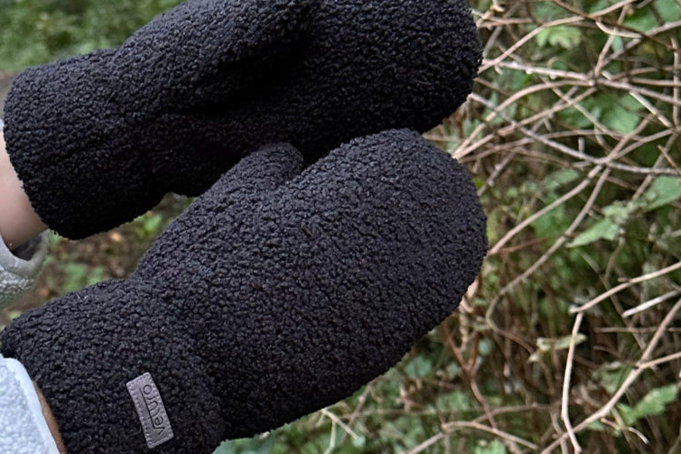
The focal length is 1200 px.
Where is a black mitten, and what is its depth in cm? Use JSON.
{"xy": [253, 311], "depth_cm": 63.2}
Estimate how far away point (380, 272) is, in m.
0.634
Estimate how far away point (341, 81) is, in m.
0.690
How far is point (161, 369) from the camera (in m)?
0.631
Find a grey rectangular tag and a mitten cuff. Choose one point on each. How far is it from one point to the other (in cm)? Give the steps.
Grey rectangular tag: pixel (150, 410), depth ≈ 62.9 cm
Mitten cuff: pixel (119, 395), depth ≈ 62.8 cm
Difference across the image ≈ 1.8 cm
Depth difference = 62.9 − 62.8 = 0.1 cm
Total distance = √(difference across the image² + depth difference²) = √(1.8² + 0.1²) = 1.8 cm
